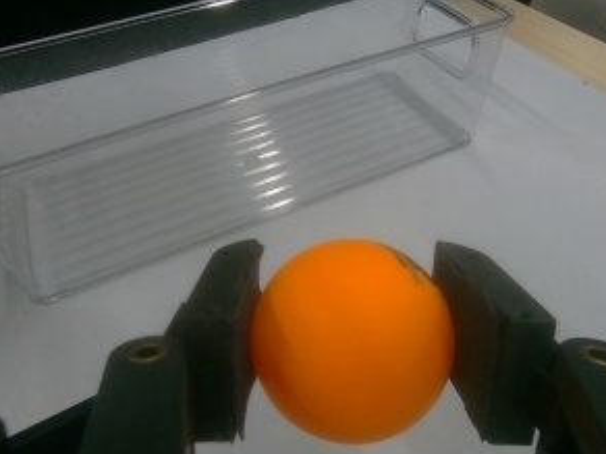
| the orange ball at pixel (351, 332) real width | 3.7cm |
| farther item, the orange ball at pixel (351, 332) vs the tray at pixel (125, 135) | the tray |
